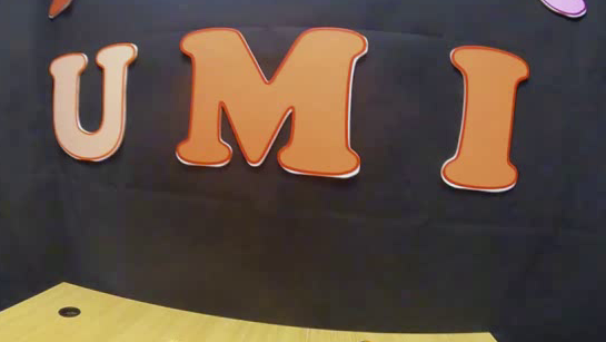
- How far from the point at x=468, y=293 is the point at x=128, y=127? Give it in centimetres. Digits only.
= 82.1
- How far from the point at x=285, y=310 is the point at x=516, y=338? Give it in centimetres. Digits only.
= 56.7
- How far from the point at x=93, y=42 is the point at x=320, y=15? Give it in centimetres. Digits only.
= 51.8
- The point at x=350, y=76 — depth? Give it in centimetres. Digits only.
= 63.2
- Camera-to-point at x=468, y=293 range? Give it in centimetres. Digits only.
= 65.3
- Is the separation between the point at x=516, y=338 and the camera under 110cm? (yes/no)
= yes
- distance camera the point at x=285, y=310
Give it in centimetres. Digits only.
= 69.5
